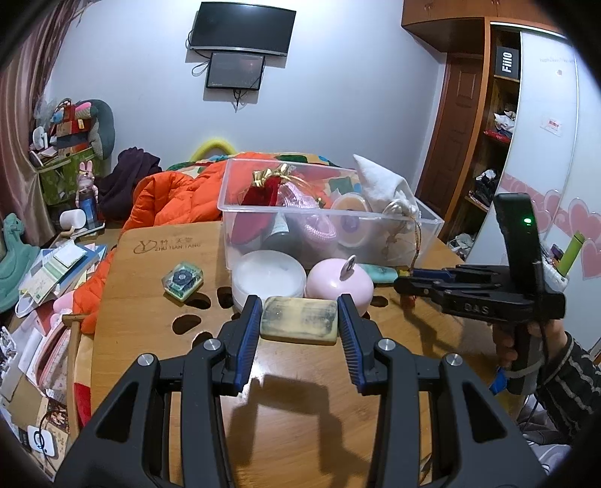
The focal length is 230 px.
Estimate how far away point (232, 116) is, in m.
1.506
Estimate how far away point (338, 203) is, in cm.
27.8
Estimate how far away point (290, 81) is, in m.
1.474
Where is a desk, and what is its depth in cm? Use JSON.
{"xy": [157, 270], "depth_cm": 20.3}
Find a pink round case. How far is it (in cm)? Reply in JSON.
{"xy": [339, 285], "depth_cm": 18.1}
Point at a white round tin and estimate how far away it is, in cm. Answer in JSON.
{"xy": [268, 279], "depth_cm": 18.5}
